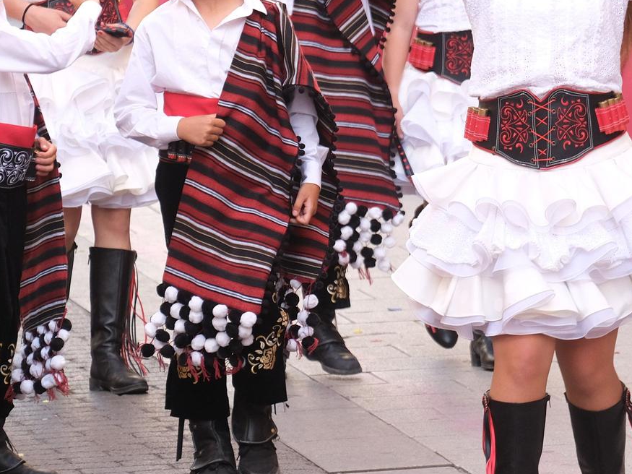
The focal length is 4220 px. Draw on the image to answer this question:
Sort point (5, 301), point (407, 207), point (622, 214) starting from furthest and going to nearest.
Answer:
point (407, 207), point (5, 301), point (622, 214)

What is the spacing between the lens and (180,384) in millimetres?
12341

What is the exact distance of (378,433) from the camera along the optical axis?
45.4 feet

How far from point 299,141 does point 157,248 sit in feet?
25.4

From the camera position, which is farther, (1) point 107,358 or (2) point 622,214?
(1) point 107,358

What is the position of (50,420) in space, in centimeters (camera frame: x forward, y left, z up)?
(1428, 89, -62)

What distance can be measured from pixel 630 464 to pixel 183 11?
205cm

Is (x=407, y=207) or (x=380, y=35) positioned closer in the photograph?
(x=380, y=35)

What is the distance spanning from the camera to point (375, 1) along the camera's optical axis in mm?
15051

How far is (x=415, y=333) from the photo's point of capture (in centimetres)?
1697

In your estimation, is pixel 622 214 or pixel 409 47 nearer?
pixel 622 214

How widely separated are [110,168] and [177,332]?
3003 millimetres

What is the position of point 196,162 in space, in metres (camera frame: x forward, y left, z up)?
(12.08, 0.34, 0.21)

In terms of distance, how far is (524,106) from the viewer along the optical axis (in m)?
10.7

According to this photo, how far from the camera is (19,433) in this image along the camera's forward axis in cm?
1391

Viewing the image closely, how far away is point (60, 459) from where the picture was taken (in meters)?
13.3

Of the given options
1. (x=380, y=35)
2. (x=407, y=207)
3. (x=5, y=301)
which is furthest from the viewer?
(x=407, y=207)

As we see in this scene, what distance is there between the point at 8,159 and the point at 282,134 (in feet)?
2.68

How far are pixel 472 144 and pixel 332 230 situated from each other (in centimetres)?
203

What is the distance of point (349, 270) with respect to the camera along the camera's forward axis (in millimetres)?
20308

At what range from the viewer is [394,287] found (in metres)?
18.7

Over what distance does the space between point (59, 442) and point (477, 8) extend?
127 inches

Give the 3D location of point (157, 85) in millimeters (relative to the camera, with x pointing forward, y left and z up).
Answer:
(12296, 460, 441)
